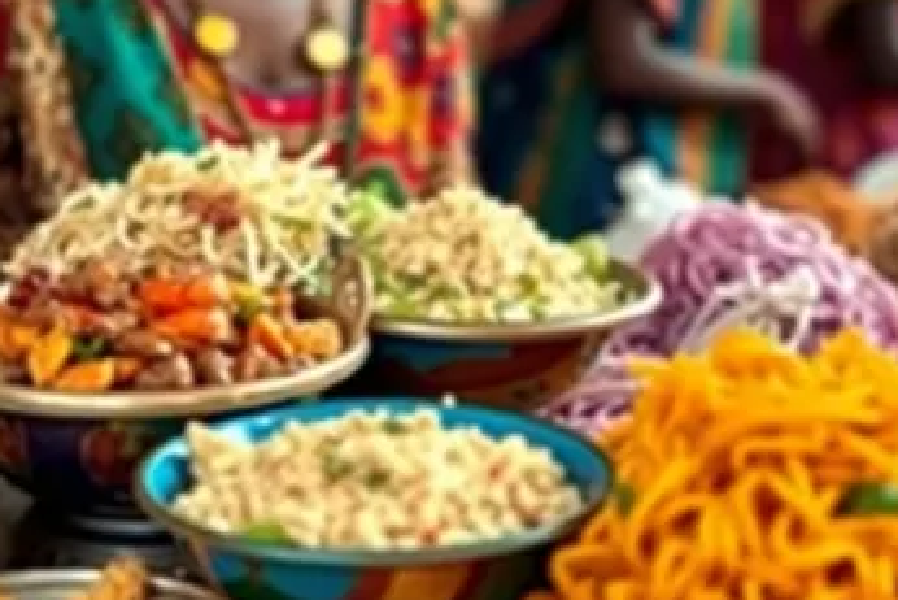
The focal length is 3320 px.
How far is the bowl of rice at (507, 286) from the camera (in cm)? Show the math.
Edges: (373, 293), (661, 293)
Actual span ≈ 14.6 cm
Apparent span = 661 - 373 = 288 px
Distance from the camera = focal length · actual span / apparent span = 3320 · 14.6 / 288 = 168.3 cm
